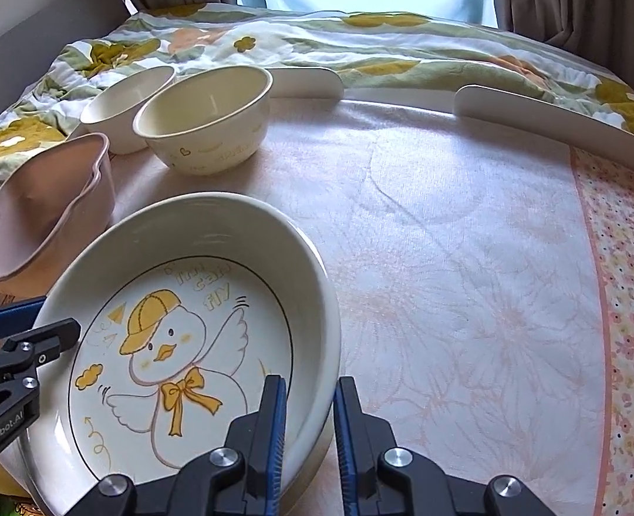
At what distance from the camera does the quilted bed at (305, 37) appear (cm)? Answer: The distance between the lens and the quilted bed at (305, 37) is 83.0 cm.
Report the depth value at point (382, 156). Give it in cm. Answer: From the lens, point (382, 156) is about 26.4 cm away.
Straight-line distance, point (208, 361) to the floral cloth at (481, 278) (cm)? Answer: Point (208, 361) and the floral cloth at (481, 278) are 15.8 cm apart.
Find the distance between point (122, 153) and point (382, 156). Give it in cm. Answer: Going straight from point (122, 153) to point (382, 156) covers 25.4 cm.
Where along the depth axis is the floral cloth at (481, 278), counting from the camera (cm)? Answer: The estimated depth of the floral cloth at (481, 278) from the camera is 20.0 cm.
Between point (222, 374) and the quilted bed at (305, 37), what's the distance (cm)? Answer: A straight line from point (222, 374) to the quilted bed at (305, 37) would be 93.6 cm long.
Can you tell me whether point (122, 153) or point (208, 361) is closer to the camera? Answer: Point (122, 153) and point (208, 361) differ in depth, and the closer of them is point (208, 361).
